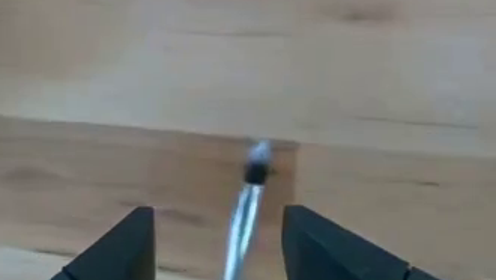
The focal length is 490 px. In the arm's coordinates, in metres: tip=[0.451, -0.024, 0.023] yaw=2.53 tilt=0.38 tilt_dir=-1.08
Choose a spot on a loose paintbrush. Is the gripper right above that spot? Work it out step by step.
Loose paintbrush: pixel (230, 264)
Going straight down, the gripper lands at: (255, 186)
Gap right in the picture ~ -0.006 m
Gap up in the picture ~ -0.024 m
Picture right, in the arm's axes = (cos(yaw), sin(yaw)) = (cos(2.53), sin(2.53)) = (-0.819, 0.574)
Picture up, in the arm's axes = (-sin(yaw), cos(yaw)) = (-0.574, -0.819)
Move = gap right * picture right + gap up * picture up = -0.006 * (-0.819, 0.574) + (-0.024) * (-0.574, -0.819) = (0.019, 0.016) m
Target = tip + move = (0.451, -0.024) + (0.019, 0.016) = (0.470, -0.008) m
Length of the move = sqrt(0.019**2 + 0.016**2) = 0.025 m
Lined up (within 0.02 m)? 0.025 >= 0.02, so no
